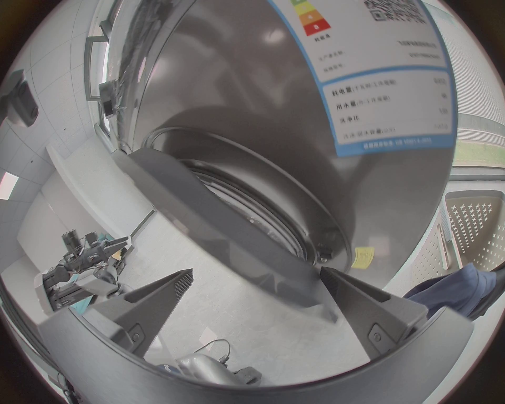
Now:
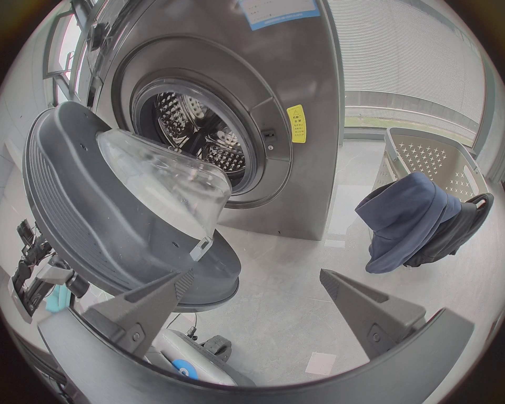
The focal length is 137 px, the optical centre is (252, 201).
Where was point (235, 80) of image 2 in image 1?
[292, 205]
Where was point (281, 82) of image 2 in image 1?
[358, 225]
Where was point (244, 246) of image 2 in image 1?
[277, 304]
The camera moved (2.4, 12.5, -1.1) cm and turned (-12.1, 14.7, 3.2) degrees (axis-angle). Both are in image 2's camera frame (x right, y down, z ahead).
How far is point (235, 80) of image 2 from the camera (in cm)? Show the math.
In image 1: (292, 205)
Lens distortion: too large to triangulate
Estimated depth ≈ 13.2 cm
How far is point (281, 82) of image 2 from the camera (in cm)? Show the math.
In image 1: (358, 225)
Lens distortion: too large to triangulate
Estimated depth ≈ 11.9 cm
